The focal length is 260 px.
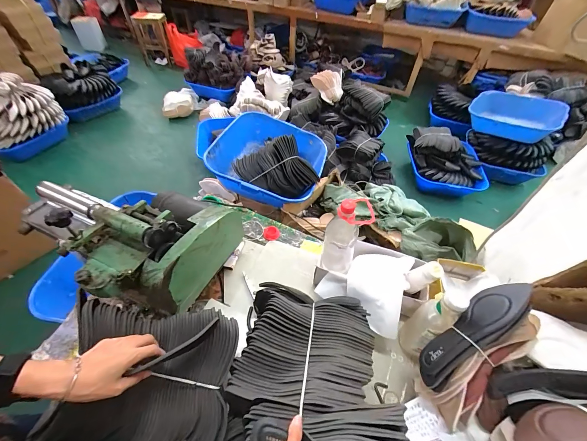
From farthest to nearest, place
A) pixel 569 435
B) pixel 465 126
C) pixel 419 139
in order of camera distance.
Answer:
pixel 465 126 → pixel 419 139 → pixel 569 435

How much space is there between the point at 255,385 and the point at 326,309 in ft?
0.65

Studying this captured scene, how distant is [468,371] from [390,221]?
2.998ft

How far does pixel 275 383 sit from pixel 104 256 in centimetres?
40.6

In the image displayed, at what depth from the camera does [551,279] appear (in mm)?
572

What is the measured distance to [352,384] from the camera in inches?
18.06

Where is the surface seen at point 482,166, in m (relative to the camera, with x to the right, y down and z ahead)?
(1.364, -0.388, 1.888)

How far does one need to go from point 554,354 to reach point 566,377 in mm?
81

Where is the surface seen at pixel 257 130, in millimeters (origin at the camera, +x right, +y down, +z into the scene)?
(-206, -512, 1492)

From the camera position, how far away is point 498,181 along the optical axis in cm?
197.0

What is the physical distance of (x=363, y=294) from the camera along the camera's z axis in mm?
625

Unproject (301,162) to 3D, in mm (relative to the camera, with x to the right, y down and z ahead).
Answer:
(40, -269, 1217)

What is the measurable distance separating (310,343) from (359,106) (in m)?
1.94

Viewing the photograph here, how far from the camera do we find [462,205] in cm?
200.5

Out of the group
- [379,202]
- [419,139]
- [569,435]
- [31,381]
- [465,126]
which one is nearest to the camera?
[31,381]

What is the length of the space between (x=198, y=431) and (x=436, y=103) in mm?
2806

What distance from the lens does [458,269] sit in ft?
2.40

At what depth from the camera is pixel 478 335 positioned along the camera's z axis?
0.46 metres

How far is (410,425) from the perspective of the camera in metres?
0.50

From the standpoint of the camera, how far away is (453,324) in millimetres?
510

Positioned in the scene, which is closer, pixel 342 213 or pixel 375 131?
pixel 342 213

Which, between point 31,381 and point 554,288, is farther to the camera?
point 554,288

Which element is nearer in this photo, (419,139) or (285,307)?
(285,307)
